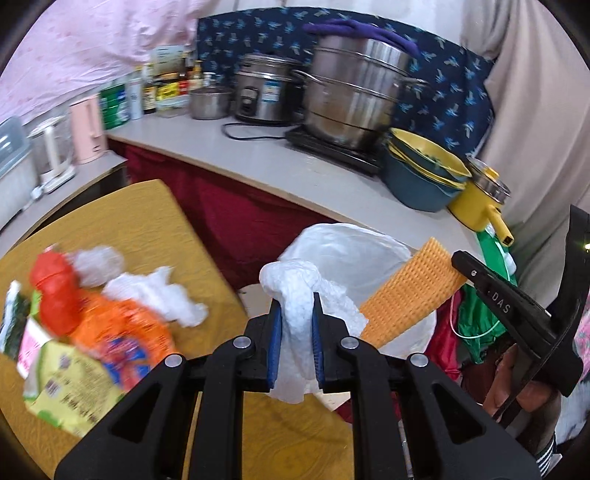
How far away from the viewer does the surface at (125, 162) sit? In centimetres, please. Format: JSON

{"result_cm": 56.3}

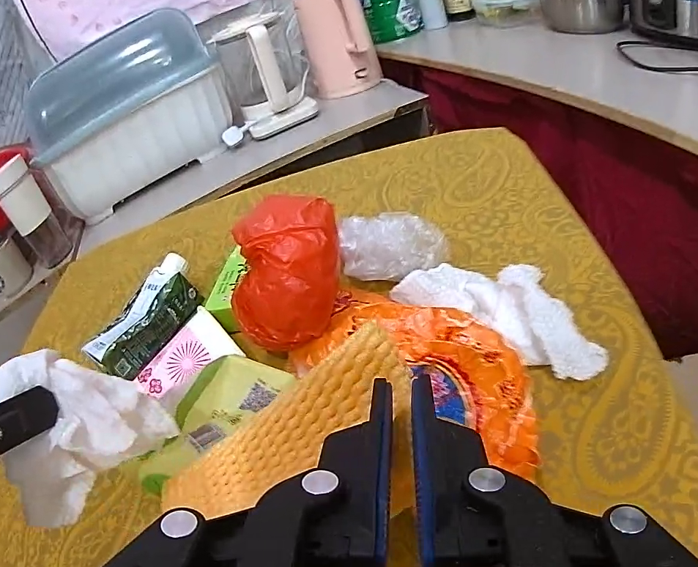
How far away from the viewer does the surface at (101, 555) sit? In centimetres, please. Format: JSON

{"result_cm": 25.1}

